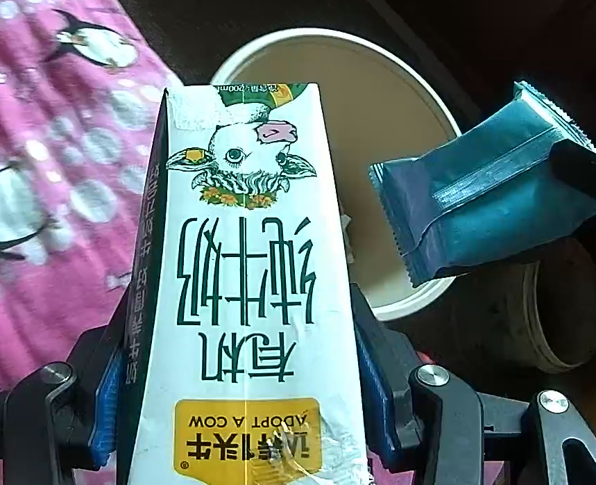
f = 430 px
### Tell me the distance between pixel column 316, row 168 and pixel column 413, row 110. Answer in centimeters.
about 35.6 centimeters

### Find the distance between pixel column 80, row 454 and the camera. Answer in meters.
about 0.063 meters

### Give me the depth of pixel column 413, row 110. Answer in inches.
about 16.6 inches

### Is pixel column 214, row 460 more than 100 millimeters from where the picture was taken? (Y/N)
N

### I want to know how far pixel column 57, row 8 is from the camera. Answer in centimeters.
about 19.7 centimeters

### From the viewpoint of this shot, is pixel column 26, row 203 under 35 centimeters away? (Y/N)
Y

